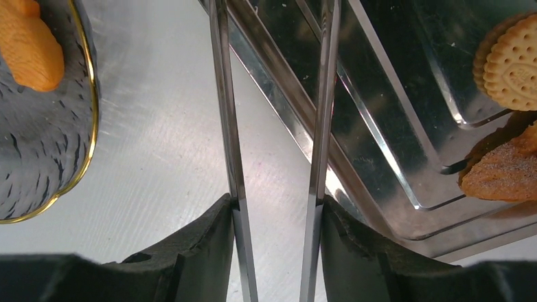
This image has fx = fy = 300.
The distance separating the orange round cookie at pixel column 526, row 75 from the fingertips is 5 in.
